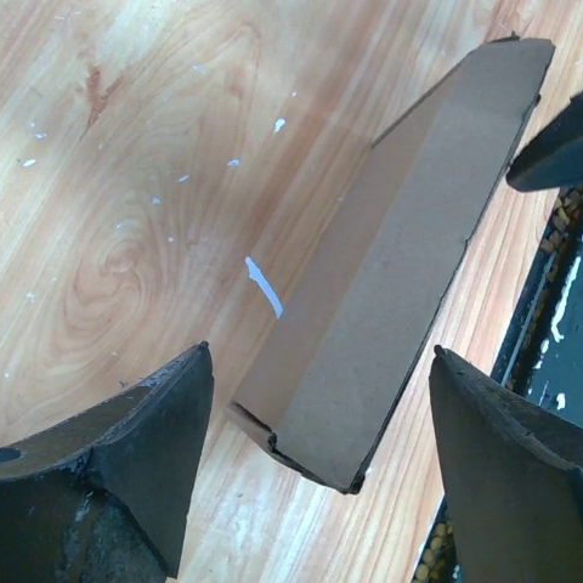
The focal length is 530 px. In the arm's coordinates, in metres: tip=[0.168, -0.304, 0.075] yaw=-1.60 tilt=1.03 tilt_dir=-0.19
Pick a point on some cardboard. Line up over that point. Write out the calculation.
Cardboard: at (311, 407)
Spot straight below the gripper: (321, 357)
Gap right in the image: about -0.008 m
Gap up in the image: about -0.012 m
Image right, in the arm's axes = (cos(yaw), sin(yaw)) = (cos(-1.60), sin(-1.60)) = (-0.029, -1.000)
Image up, in the arm's axes = (-sin(yaw), cos(yaw)) = (1.000, -0.029)
Move = gap right * image right + gap up * image up = -0.008 * (-0.029, -1.000) + (-0.012) * (1.000, -0.029) = (-0.012, 0.008) m
New position = tip + move = (0.168, -0.304) + (-0.012, 0.008) = (0.156, -0.296) m
Length of the move = sqrt((-0.012)^2 + 0.008^2) = 0.014 m
Lined up already (within 0.02 m)? 0.014 < 0.02, so yes
